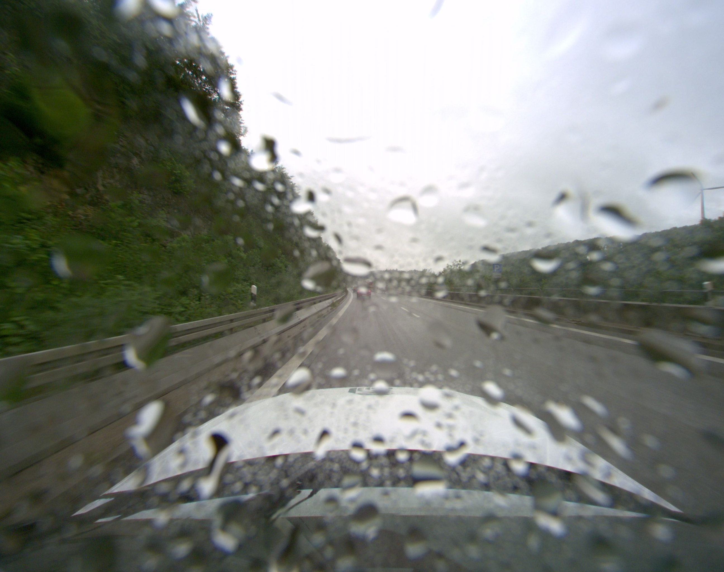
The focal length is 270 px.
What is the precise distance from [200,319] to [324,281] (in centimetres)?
3654

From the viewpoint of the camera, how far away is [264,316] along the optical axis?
7.62 metres

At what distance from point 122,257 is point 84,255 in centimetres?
219

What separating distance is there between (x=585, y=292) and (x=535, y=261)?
22.7 ft

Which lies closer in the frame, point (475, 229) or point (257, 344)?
point (257, 344)

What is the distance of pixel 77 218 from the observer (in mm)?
8460

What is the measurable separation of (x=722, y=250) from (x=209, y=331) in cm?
2281

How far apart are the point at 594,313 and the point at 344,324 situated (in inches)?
362

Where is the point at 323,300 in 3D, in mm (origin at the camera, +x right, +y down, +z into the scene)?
(-3144, 1138, 19498)

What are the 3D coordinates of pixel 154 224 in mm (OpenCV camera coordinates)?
(-8454, -2359, 10755)

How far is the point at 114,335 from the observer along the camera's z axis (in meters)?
3.54

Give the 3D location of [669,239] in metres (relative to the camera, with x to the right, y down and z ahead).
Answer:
(15.85, -2.32, 14.19)

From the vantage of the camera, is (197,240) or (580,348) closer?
(580,348)

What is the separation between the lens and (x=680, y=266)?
1440cm

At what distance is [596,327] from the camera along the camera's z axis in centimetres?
879

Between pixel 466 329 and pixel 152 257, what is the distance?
1003 cm

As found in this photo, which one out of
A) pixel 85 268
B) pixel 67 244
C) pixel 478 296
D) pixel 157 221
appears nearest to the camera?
pixel 85 268

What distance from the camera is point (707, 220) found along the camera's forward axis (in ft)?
45.5

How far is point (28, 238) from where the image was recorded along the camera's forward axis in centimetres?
461

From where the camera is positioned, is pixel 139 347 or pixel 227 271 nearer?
pixel 139 347

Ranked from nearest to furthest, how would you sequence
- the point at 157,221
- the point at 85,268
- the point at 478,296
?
1. the point at 85,268
2. the point at 157,221
3. the point at 478,296

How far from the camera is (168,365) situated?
12.9 ft

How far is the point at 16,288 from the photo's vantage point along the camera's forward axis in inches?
169
